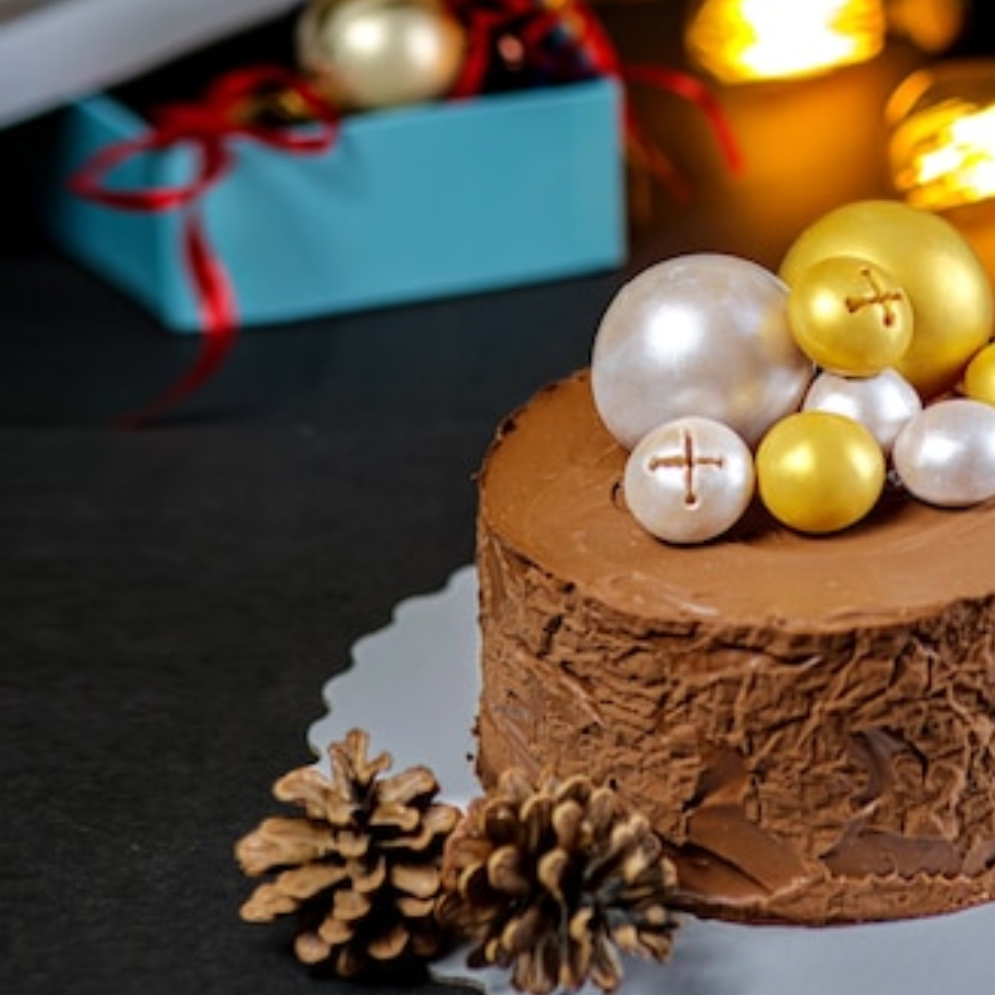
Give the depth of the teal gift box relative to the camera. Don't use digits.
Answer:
Forty-nine inches
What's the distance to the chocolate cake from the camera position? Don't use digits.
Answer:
Thirty-six inches
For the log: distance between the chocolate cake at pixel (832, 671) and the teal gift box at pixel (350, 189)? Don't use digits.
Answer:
Fourteen inches
